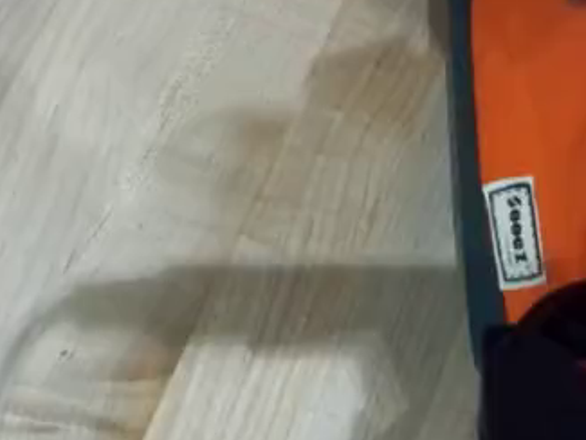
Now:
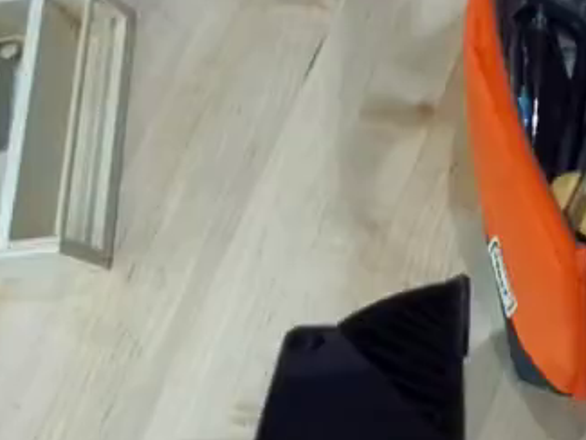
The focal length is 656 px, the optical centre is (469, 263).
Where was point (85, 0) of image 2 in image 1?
out of view
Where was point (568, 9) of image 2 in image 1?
out of view
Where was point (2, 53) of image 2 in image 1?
out of view
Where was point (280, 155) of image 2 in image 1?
out of view
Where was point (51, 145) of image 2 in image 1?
out of view
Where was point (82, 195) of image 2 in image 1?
out of view
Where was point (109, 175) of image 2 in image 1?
out of view
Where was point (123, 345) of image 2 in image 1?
out of view
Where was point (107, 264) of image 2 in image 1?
out of view
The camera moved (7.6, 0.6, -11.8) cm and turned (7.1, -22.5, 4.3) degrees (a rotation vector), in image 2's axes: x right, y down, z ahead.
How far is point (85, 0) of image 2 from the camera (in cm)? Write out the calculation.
Match in image 1: out of view, so can't triangulate
Depth by eye ≈ 42.3 cm
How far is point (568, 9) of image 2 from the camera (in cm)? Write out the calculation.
Match in image 1: out of view, so can't triangulate
Depth by eye ≈ 36.6 cm
